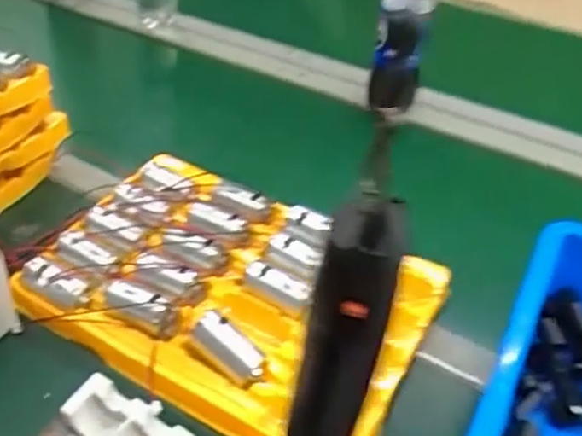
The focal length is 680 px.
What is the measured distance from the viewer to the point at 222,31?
3.313 ft

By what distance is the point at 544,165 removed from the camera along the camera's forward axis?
858 millimetres

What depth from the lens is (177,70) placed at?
1017mm

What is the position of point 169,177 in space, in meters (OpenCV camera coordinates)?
(-0.124, -0.042, 0.687)

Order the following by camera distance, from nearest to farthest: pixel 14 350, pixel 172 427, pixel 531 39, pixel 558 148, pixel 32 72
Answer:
pixel 172 427 → pixel 14 350 → pixel 32 72 → pixel 558 148 → pixel 531 39

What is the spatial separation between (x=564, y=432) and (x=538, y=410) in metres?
0.02

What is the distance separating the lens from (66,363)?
0.55 m

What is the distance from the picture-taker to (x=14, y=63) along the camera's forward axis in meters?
0.64

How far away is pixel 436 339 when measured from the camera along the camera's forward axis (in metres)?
0.64

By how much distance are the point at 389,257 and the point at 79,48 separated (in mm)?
924

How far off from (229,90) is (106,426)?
0.60 meters

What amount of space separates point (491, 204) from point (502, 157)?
0.06 metres

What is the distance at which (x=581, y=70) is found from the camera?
1183mm

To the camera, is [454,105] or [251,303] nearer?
[251,303]

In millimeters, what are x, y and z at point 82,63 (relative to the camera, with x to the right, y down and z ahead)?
(-348, -258, 1092)

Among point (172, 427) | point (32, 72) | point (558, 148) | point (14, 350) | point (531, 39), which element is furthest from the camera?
point (531, 39)

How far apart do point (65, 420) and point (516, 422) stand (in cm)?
32.9

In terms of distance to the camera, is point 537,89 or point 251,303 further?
point 537,89

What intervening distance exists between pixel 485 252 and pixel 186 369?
20.22 inches

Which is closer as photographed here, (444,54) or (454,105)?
(454,105)

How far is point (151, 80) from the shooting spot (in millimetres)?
1052

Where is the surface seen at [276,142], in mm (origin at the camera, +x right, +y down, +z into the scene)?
(-22, -109, 987)

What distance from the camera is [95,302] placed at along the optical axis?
1.882 ft
